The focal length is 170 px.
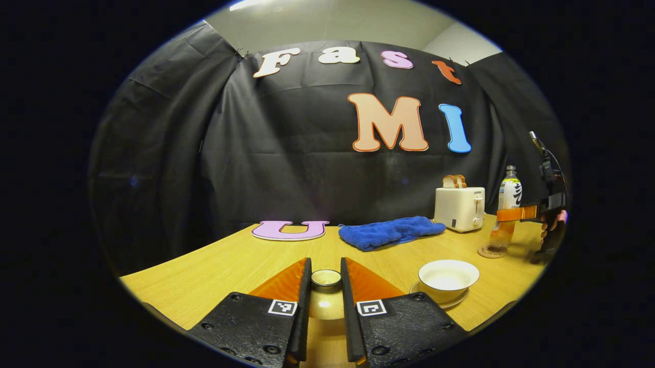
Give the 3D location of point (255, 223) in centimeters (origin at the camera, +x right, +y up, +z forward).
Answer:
(-40.3, -22.9, 80.9)

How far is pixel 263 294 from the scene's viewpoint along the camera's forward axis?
78 mm

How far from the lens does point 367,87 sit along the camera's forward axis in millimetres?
805

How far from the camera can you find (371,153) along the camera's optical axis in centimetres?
80.3

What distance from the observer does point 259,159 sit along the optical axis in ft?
2.695

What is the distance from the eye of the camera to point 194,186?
0.722 m

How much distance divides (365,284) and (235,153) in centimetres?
96.5

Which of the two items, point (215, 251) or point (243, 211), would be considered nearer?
point (215, 251)

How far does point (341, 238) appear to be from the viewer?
0.543 meters

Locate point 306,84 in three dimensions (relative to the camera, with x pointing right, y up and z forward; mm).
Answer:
(-137, 717, 824)

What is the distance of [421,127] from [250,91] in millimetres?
1127

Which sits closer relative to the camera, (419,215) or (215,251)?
(215,251)

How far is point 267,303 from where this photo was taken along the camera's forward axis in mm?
64

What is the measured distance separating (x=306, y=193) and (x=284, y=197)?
0.117 metres

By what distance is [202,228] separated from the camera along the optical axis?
2.455 ft

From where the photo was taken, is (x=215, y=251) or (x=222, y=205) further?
(x=222, y=205)

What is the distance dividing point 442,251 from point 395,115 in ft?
2.640

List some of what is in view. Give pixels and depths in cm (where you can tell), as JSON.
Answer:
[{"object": "white toaster", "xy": [459, 208], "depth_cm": 44.3}, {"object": "light wooden table", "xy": [215, 260]}]
